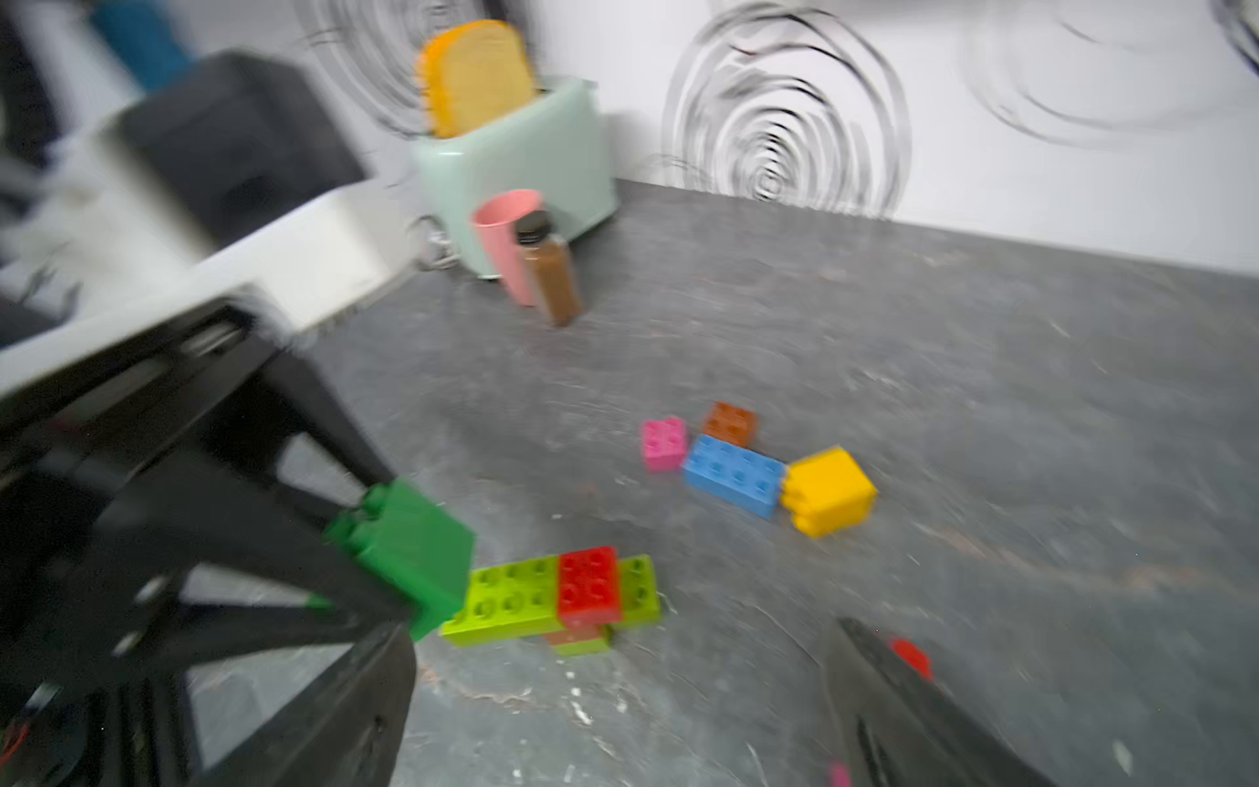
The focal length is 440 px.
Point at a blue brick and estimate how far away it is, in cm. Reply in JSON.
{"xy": [723, 468], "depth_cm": 29.9}
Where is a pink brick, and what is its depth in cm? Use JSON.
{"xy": [661, 433], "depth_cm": 33.6}
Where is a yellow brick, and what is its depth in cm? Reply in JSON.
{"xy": [828, 490], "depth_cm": 26.3}
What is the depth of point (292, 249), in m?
0.092
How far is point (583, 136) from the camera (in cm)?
54.1
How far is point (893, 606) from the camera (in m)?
0.245
